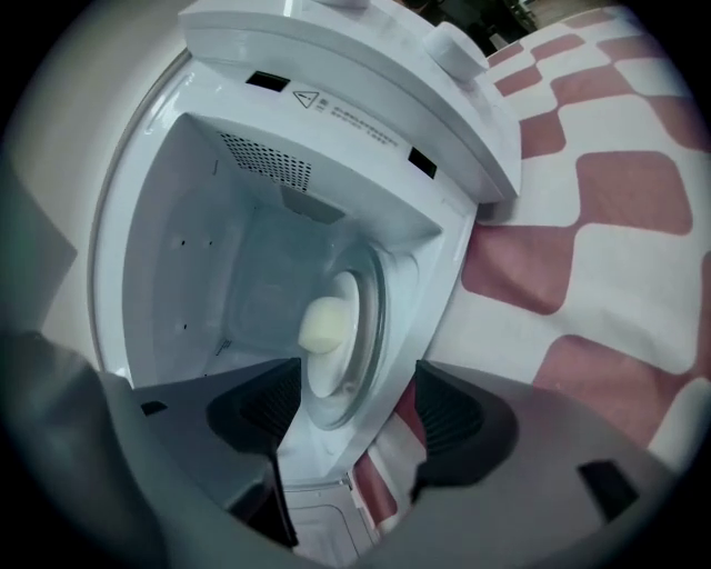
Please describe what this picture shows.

A gripper is positioned in front of an open microwave oven that holds a pale item on a plate, beside a checkered cloth.

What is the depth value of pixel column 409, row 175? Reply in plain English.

I'd say 8.7 centimetres.

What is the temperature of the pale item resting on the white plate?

The temperature of the item cannot be determined from the photo.

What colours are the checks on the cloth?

Muted red and white.

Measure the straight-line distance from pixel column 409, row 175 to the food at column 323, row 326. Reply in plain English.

I get 15.3 centimetres.

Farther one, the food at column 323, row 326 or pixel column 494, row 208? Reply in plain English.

Probably the food at column 323, row 326.

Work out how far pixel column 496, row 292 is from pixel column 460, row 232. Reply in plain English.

Somewhere around 5.2 centimetres.

